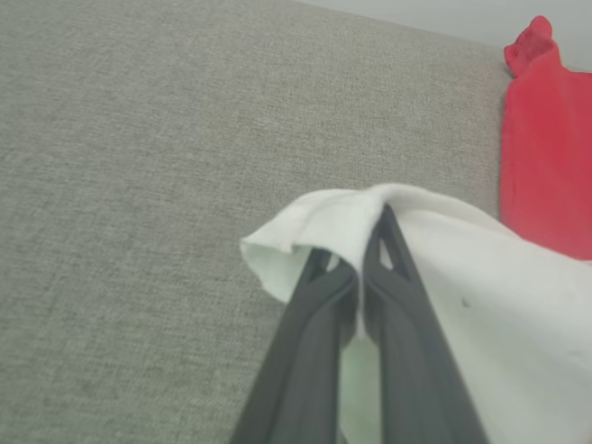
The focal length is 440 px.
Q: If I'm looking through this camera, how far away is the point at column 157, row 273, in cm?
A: 16.8 centimetres
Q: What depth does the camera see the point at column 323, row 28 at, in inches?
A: 12.6 inches
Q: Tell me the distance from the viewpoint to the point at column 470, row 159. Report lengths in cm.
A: 22.4 centimetres
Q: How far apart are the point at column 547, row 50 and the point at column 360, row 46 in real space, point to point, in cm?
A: 14.2 centimetres
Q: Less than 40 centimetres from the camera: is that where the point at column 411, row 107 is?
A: Yep
